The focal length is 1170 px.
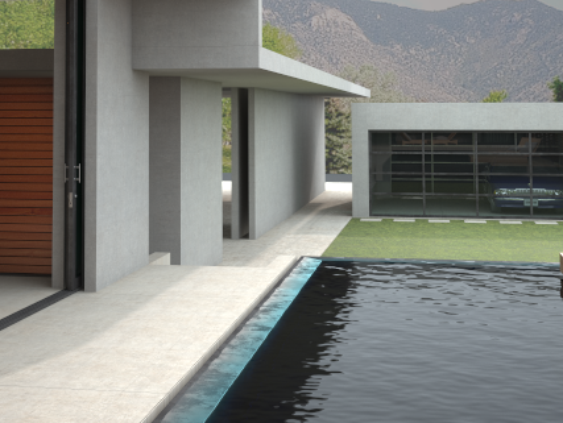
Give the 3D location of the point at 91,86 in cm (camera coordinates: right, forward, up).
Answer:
(-197, 1199, 129)

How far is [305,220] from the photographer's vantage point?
1094 inches

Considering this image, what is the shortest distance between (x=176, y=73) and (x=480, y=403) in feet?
26.4

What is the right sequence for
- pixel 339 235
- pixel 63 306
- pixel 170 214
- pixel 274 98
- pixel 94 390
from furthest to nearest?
pixel 274 98
pixel 339 235
pixel 170 214
pixel 63 306
pixel 94 390

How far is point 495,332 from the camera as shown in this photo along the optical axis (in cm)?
1027

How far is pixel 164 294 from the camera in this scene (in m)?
12.1

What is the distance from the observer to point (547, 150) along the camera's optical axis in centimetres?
2846

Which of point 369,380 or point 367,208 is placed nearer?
point 369,380

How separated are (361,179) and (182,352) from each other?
20.0m

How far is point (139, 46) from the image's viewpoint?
1334cm

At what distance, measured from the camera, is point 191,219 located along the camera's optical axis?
17.0m

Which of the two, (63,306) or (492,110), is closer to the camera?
(63,306)

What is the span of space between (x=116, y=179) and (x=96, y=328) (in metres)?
3.03

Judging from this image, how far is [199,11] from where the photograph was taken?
520 inches

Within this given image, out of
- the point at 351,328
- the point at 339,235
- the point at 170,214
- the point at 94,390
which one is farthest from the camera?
the point at 339,235

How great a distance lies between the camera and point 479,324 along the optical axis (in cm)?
1062

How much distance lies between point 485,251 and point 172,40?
10.2 m

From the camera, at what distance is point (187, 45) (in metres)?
13.3

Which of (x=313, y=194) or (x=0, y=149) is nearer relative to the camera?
(x=0, y=149)

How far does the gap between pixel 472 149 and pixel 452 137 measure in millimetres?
540

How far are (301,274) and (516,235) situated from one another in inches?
476

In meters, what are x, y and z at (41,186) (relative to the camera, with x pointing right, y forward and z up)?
(-3.47, 16.80, 0.35)

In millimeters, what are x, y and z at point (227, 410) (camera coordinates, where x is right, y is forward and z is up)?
(-347, 7542, -1220)
